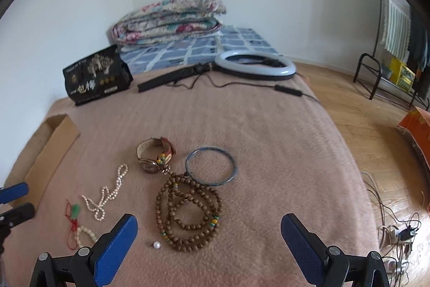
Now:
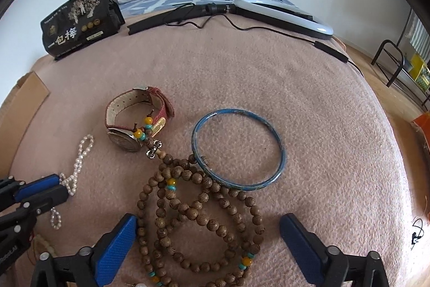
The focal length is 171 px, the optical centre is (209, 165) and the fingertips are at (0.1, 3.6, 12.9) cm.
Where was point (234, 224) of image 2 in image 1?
[207, 203]
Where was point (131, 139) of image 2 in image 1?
[153, 165]
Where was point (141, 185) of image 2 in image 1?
[159, 188]
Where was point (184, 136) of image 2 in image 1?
[181, 163]
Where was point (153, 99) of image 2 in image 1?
[163, 144]
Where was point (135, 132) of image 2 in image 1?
[157, 160]
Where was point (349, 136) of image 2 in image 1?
[287, 152]
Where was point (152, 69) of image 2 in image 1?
[160, 123]
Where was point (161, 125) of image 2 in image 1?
[169, 158]
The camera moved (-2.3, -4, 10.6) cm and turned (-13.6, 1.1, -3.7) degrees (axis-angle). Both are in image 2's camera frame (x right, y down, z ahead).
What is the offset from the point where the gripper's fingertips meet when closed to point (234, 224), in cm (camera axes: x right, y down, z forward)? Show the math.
Same point in image 1: (207, 203)
Lens distortion: small
With the camera's turn undone = (207, 203) rotated by (13.6, -1.1, 3.7) degrees = (203, 162)
Parallax in y = 162 - 224 = -62 px
Pixels from centre = 162 - 165 = -3 px
Depth = (focal length * move down - pixels from centre * move ahead) / parallax = (171 * (-4) - (-3) * 10.6) / (-62) = (-684 - (-31.8)) / (-62) = -652.2 / (-62) = 10.5 cm
Right of the camera ≈ 1.7 cm
Down from the camera ≈ 3.8 cm
From the fingertips = (right, down, depth) - fingertips = (1.7, 3.8, 10.5) - (0.1, 3.6, 12.9) = (1.6, 0.2, -2.4) cm
Would the fingertips close on that exact spot? yes
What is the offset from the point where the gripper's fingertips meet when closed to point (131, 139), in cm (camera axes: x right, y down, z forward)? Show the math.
Same point in image 1: (153, 165)
Lens distortion: small
With the camera's turn undone = (153, 165) rotated by (13.6, -1.1, 3.7) degrees = (149, 120)
Parallax in y = 120 - 139 = -19 px
Pixels from centre = 120 - 165 = -45 px
Depth = (focal length * move down - pixels from centre * move ahead) / parallax = (171 * (-4) - (-45) * 10.6) / (-19) = (-684 - (-477)) / (-19) = -207 / (-19) = 10.9 cm
Right of the camera ≈ -5.4 cm
Down from the camera ≈ -1.8 cm
From the fingertips = (right, down, depth) - fingertips = (-5.4, -1.8, 10.9) - (0.1, 3.6, 12.9) = (-5.5, -5.4, -2.0) cm
Would the fingertips close on that exact spot? no
